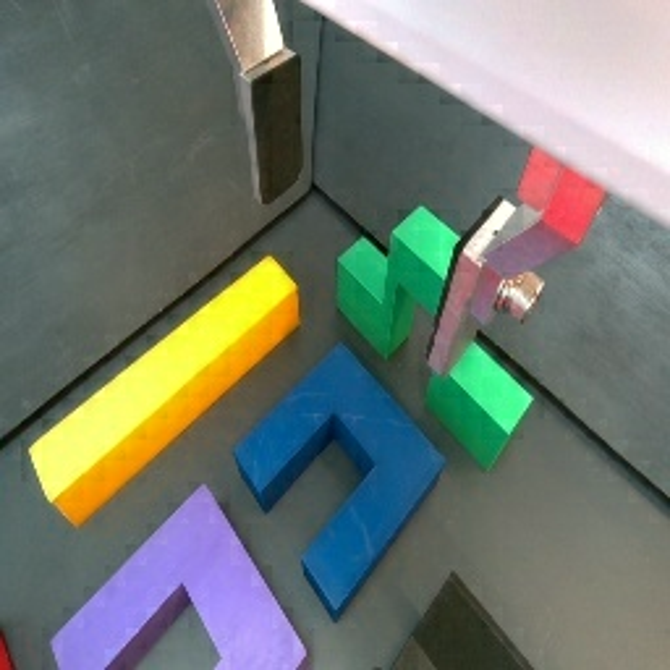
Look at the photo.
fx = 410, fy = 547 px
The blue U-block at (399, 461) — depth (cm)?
about 26.6 centimetres

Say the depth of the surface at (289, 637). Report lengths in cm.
about 22.1 centimetres

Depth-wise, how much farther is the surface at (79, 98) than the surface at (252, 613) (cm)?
about 8.7 centimetres

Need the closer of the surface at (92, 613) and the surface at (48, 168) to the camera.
the surface at (92, 613)

